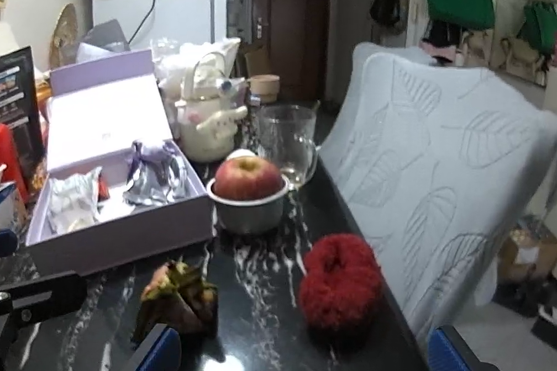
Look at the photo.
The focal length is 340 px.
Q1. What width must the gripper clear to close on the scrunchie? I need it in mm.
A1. 68 millimetres

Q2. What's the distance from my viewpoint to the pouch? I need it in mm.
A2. 242 millimetres

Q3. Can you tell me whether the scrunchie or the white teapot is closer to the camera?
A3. The scrunchie

